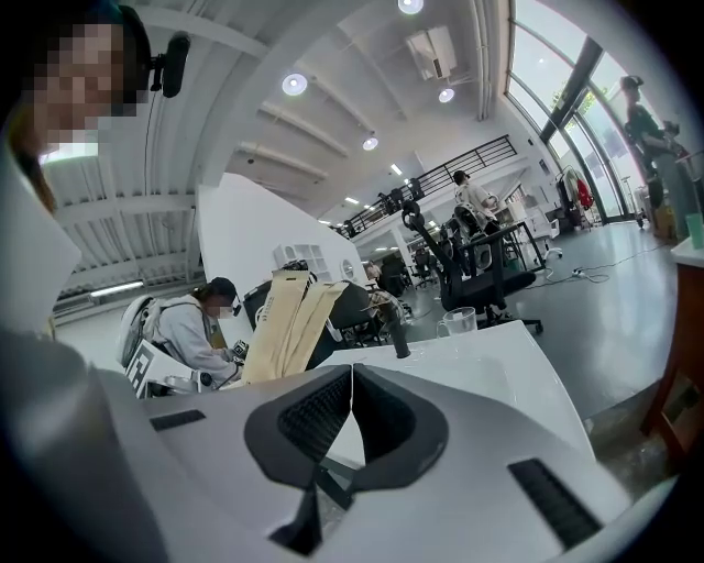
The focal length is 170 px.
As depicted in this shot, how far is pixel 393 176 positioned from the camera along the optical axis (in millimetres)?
5935

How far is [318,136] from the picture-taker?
436.4cm

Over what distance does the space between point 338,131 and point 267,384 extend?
6834mm

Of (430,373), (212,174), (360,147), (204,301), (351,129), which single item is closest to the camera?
(430,373)

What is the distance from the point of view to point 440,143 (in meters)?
4.355

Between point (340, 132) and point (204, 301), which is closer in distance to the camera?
point (204, 301)

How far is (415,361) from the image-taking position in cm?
41.7

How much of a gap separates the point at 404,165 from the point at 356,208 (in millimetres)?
2692

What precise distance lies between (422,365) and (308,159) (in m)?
7.150

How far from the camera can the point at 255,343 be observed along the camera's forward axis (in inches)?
5.81

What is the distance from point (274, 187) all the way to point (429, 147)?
5862 mm

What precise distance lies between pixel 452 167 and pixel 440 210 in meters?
1.537

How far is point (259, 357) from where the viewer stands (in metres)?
0.140

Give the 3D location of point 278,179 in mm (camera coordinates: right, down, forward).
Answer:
(-2863, -3943, 5437)

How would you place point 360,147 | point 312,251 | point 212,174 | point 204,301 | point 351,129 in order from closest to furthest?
point 204,301, point 212,174, point 312,251, point 351,129, point 360,147

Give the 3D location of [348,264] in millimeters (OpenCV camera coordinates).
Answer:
(-156, -494, 4381)

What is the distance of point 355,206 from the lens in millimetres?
7059

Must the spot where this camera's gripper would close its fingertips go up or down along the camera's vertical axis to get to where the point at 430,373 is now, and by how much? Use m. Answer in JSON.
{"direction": "down", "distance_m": 0.159}

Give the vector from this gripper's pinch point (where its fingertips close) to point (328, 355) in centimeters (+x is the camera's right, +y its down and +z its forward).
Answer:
(-21.7, 58.3, 127.3)

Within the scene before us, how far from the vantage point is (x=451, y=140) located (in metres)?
4.104

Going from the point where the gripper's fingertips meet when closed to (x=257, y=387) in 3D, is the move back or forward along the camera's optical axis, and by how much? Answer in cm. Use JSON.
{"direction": "back", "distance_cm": 4.0}

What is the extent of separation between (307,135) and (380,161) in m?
2.822

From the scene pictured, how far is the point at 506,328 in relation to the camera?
33.4 centimetres

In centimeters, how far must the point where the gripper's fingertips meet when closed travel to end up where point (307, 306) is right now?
8.2

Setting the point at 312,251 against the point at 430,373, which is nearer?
the point at 430,373

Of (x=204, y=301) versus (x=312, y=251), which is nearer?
(x=204, y=301)

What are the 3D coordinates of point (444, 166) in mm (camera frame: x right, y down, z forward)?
(2968, -3812, 4389)
